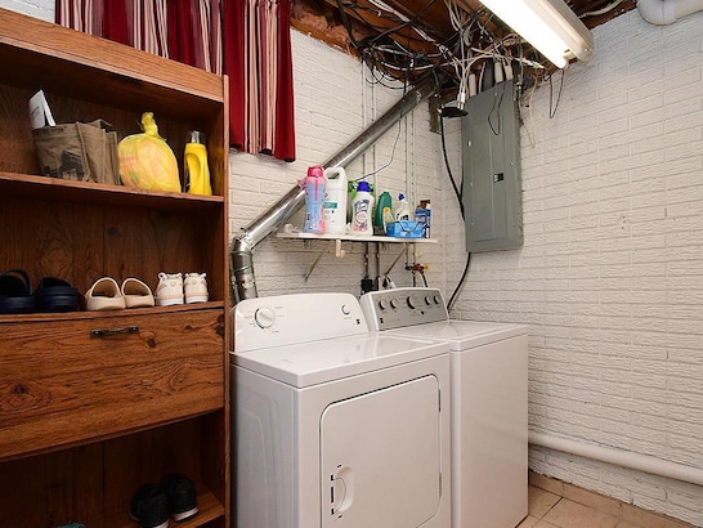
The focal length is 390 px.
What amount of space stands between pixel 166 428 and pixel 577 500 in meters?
2.18

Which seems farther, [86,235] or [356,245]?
[356,245]

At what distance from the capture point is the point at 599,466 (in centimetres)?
219

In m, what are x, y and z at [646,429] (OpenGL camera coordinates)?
(1.46, -0.82, -2.04)

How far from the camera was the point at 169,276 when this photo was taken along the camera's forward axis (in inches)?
50.9

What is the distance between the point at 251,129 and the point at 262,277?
712mm

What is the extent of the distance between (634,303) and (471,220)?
38.5 inches

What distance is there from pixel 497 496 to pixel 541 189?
1672 mm

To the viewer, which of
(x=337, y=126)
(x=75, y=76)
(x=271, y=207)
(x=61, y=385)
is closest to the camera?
(x=61, y=385)

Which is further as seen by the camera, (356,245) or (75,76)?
(356,245)

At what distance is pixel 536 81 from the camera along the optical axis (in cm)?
238

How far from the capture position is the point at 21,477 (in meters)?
1.21

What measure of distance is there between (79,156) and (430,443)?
1.52 metres

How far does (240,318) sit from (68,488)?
80 cm

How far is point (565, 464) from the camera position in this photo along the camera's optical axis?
7.56 feet

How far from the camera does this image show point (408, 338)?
5.63 ft

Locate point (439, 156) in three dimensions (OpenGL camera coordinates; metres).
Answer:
(0.63, 0.78, -2.87)

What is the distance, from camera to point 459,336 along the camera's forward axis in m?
1.72

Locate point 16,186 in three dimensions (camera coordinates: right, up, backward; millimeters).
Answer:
(-969, 225, -1077)

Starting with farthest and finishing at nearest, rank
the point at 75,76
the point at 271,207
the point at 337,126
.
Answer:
the point at 337,126
the point at 271,207
the point at 75,76

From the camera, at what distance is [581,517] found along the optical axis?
209 centimetres

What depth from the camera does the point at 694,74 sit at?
6.32ft

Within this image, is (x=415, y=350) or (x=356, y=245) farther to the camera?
(x=356, y=245)
